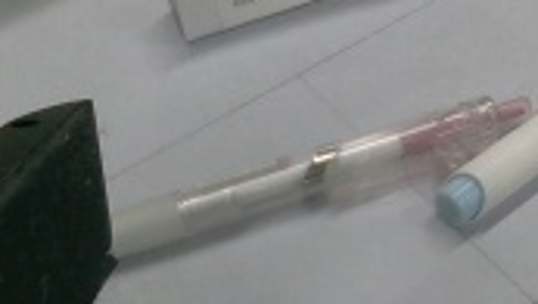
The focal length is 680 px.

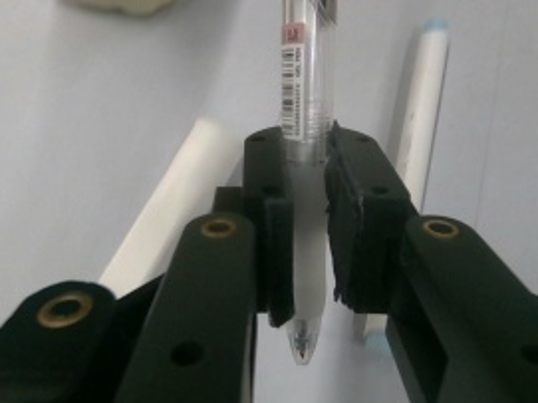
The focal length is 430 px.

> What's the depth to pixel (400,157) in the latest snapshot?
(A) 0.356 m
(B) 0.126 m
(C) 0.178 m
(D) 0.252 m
(C) 0.178 m
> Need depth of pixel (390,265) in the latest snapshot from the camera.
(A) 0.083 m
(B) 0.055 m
(A) 0.083 m
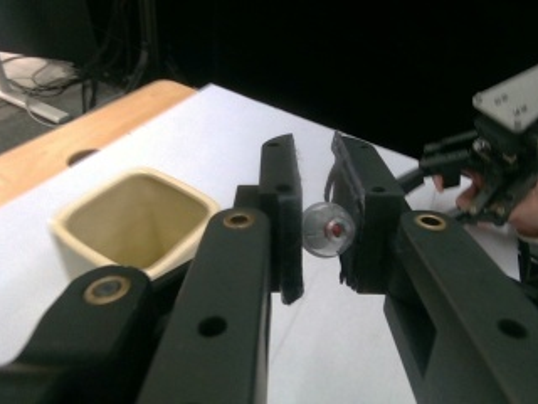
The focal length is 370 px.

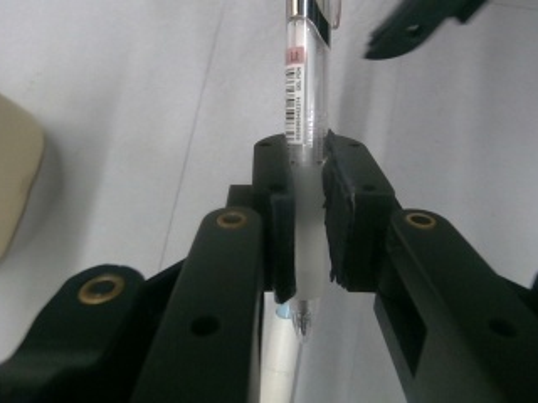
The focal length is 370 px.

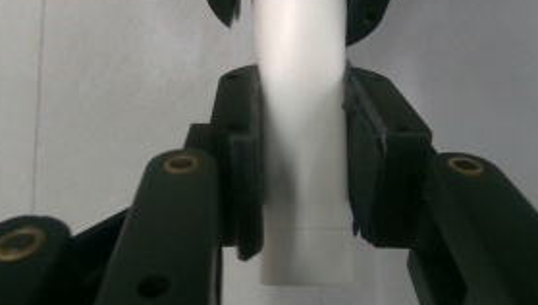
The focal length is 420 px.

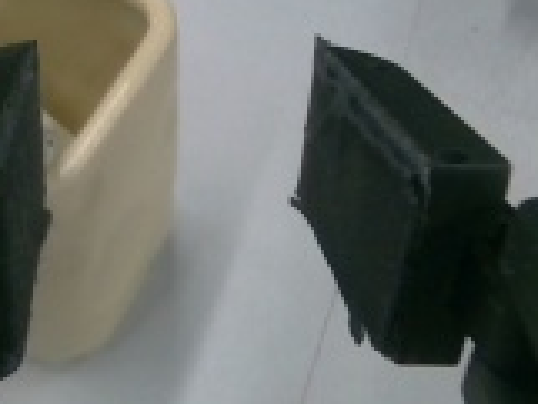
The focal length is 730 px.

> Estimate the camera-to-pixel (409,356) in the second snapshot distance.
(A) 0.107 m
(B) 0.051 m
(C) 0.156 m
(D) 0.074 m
(D) 0.074 m
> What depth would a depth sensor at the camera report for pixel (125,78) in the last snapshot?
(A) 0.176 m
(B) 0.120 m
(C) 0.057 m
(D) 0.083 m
(A) 0.176 m
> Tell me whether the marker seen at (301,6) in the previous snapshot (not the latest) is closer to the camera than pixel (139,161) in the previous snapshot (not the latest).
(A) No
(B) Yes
(B) Yes
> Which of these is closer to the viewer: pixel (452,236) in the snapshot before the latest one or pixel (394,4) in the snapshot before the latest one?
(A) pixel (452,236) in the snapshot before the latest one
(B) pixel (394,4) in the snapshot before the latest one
(A) pixel (452,236) in the snapshot before the latest one
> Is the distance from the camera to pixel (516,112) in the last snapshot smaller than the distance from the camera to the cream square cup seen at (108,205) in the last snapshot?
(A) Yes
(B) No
(B) No
